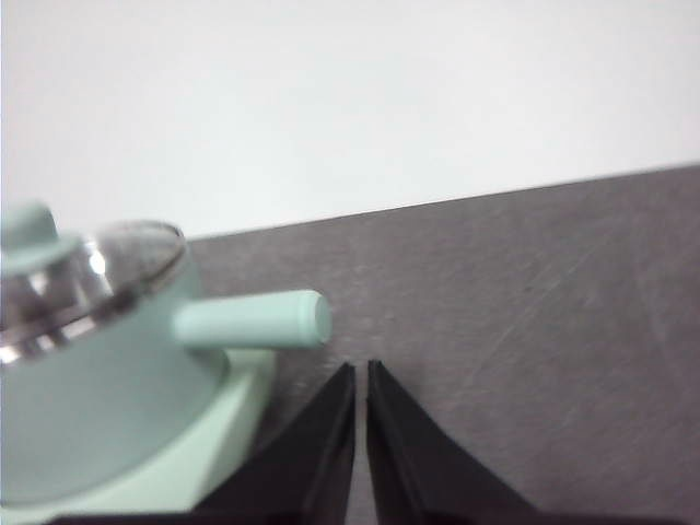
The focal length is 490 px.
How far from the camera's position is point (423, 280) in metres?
0.507

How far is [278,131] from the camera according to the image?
28.45 inches

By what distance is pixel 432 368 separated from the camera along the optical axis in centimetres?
37.3

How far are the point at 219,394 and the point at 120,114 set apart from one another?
591mm

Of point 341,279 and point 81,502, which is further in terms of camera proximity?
point 341,279

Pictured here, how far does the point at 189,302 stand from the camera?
0.919 feet

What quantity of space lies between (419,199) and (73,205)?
0.554 meters

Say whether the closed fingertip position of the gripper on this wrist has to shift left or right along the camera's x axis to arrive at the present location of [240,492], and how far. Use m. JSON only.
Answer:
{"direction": "left", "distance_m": 0.018}

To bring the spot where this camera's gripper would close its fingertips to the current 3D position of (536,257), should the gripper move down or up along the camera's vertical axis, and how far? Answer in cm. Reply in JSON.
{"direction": "up", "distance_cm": 3.3}

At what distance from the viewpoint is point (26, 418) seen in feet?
0.759

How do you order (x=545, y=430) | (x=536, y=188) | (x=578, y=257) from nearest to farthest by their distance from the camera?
(x=545, y=430), (x=578, y=257), (x=536, y=188)

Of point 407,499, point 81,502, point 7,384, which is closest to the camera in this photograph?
point 407,499

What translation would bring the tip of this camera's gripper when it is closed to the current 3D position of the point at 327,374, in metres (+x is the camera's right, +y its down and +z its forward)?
(-0.026, 0.061, 0.268)

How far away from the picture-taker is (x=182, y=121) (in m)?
0.733

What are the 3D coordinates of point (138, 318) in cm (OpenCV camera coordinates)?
(-11.1, 2.9, 25.0)

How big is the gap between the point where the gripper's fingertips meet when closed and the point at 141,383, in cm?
17.7

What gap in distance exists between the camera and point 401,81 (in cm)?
68.0

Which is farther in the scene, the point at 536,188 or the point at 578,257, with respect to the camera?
the point at 536,188

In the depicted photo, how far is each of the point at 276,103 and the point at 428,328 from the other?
44.0 cm

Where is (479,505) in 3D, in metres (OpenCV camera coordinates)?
(0.016, 0.033, 0.067)

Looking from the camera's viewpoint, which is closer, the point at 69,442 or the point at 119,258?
the point at 69,442

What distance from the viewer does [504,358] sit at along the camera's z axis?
367mm

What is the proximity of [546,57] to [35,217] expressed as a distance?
617mm

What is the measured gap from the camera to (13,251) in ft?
0.872

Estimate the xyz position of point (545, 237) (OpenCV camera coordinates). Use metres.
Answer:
(0.204, -0.025, 0.540)

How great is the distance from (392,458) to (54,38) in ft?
2.763

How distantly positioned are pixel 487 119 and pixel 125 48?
521 mm
